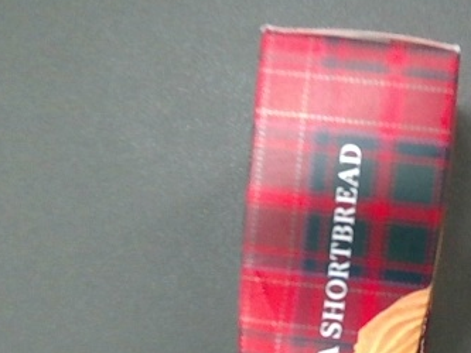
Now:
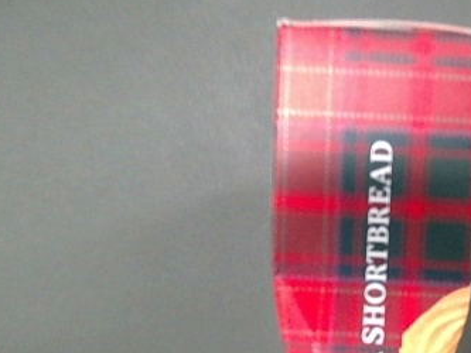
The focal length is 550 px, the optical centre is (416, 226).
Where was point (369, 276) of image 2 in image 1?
moved
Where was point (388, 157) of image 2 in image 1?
moved
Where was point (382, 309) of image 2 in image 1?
moved
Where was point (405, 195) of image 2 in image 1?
moved
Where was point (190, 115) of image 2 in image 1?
[64, 93]
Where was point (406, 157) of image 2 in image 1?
moved
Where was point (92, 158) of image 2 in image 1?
out of view
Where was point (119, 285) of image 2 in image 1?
out of view
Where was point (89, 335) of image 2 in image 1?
out of view
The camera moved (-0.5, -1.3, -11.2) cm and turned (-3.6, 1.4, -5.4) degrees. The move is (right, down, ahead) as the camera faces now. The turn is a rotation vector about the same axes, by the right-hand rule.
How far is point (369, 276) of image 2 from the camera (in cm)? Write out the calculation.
Match in image 1: it moved, so can't triangulate
Depth by eye ≈ 9.7 cm
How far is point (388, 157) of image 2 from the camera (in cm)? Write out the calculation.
Match in image 1: it moved, so can't triangulate
Depth by eye ≈ 9.6 cm
